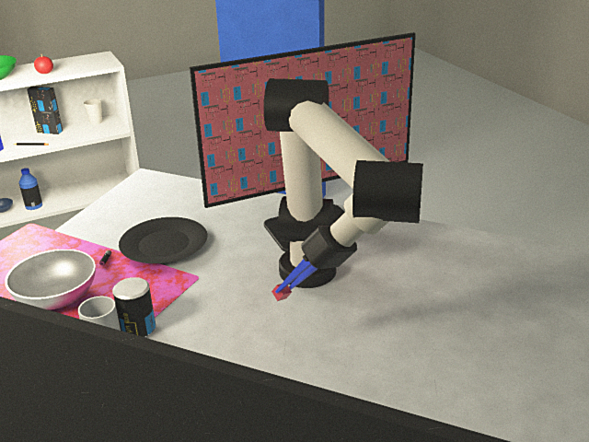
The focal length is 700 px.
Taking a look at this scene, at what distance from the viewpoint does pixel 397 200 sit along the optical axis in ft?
3.770

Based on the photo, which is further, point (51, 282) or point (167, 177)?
point (167, 177)

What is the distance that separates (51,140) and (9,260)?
0.997 m

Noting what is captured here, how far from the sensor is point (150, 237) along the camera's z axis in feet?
5.916

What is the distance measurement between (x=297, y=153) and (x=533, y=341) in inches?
23.96

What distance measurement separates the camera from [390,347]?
1.417 m

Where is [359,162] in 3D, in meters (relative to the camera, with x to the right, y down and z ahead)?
(0.109, -0.098, 1.184)

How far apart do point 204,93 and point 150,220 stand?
46.1 centimetres

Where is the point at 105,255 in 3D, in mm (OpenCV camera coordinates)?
(-462, 84, 1715)

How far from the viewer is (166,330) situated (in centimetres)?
148.7

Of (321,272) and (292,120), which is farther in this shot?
(321,272)

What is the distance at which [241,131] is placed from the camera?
1.610m

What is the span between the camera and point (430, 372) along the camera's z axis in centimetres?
135.2

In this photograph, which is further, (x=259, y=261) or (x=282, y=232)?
(x=259, y=261)

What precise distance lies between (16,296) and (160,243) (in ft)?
1.282

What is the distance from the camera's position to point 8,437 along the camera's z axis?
3.623ft

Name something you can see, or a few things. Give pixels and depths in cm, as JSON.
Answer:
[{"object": "bowl", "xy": [51, 278], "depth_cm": 164.1}, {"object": "can", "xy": [134, 307], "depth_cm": 141.7}, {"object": "monitor", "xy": [255, 152], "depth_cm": 164.9}, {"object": "plate", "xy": [163, 239], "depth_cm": 179.0}]

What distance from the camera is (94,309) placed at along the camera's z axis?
4.709ft
